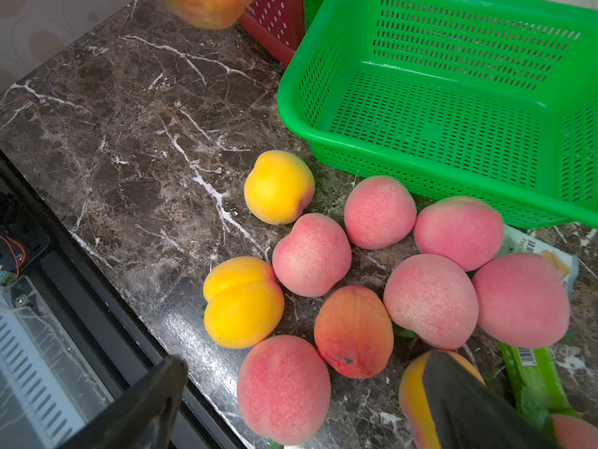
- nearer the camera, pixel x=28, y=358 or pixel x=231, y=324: pixel x=231, y=324
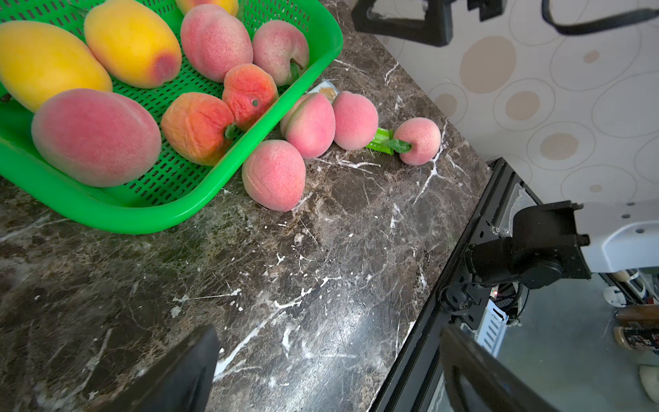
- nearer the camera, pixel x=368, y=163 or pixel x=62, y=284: pixel x=62, y=284
